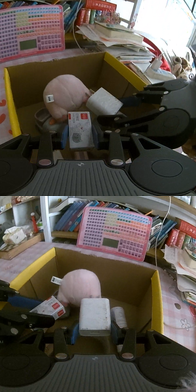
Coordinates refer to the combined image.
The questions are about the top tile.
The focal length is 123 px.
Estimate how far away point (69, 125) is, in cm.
14.9
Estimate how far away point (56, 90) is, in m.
0.194
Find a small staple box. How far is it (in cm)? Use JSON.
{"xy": [80, 130], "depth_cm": 14.6}
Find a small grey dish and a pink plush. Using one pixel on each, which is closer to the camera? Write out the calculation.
Small grey dish: at (41, 116), depth ≈ 22.0 cm
Pink plush: at (65, 97), depth ≈ 19.7 cm
Comparison: 19.7 < 22.0
Closer: pink plush
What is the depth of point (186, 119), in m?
0.087
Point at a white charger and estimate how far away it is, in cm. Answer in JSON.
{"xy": [104, 104], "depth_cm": 19.7}
